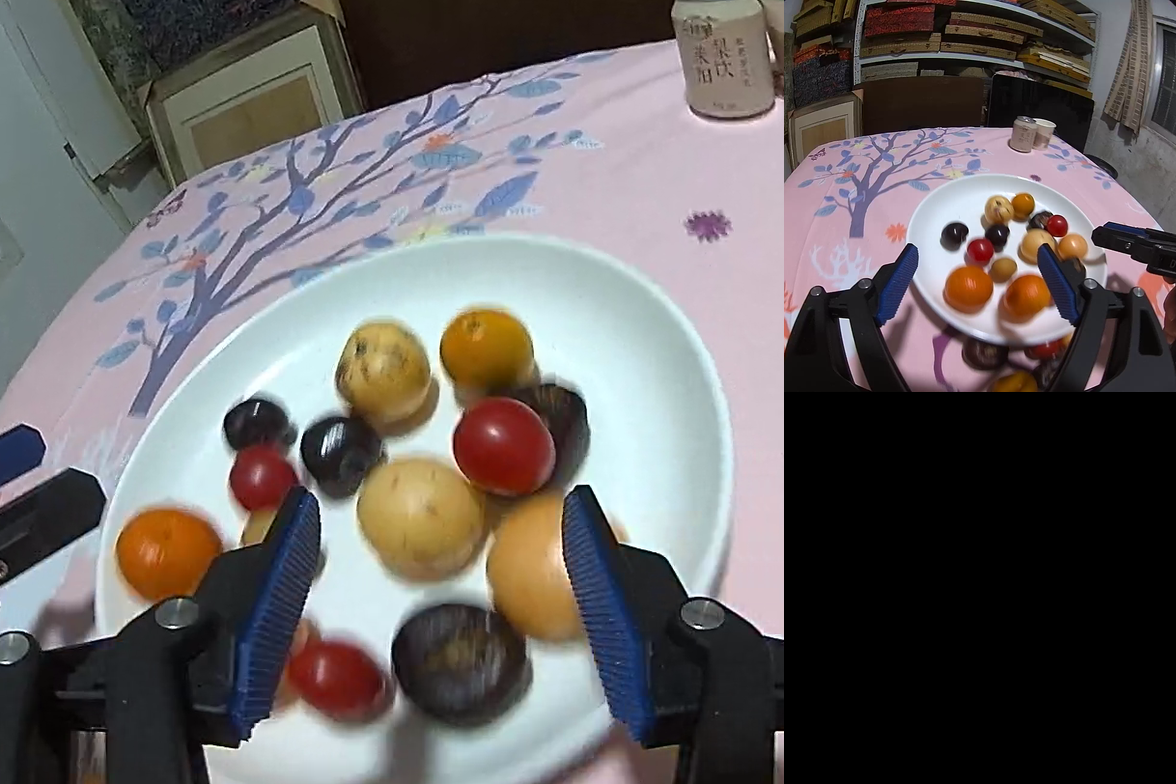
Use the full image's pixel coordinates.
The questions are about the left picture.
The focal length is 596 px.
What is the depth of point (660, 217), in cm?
30.6
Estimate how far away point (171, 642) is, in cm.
6.9
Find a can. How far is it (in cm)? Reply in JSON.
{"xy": [721, 50], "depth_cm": 31.9}
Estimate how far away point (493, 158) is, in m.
0.416
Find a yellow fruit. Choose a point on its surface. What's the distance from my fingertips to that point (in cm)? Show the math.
Where the fingertips would meet: at (448, 513), depth ≈ 12.9 cm
Yellow fruit: at (421, 515), depth ≈ 18.2 cm
Forward = object depth − fingertip depth = 18.2 − 12.9 = 5.3 cm
Right of the fingertips ≈ -0.8 cm
Down from the fingertips ≈ 1.5 cm
Distance = √(forward² + right² + down²) = √(5.3² + (-0.8)² + 1.5²) = 5.6 cm
